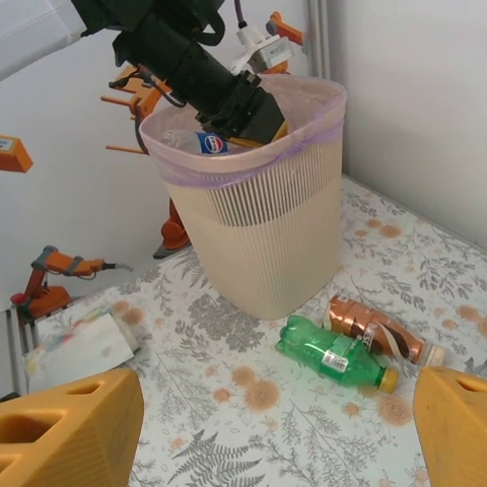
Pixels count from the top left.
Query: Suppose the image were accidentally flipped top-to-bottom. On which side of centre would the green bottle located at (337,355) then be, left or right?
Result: right
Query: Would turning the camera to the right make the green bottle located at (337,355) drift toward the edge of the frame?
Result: no
